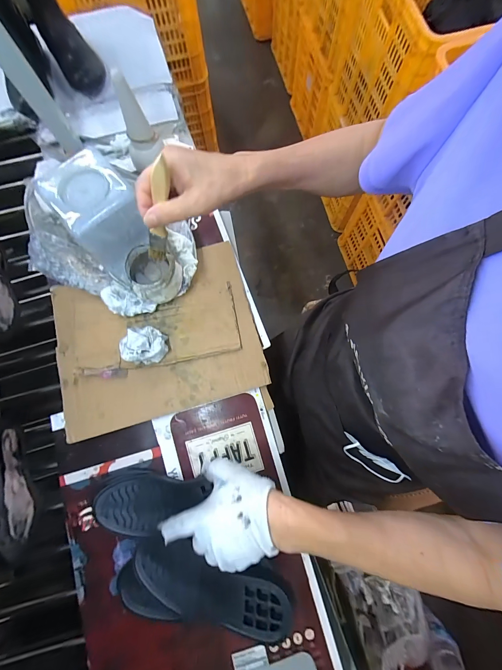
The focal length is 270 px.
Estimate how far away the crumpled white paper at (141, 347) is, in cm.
41.3
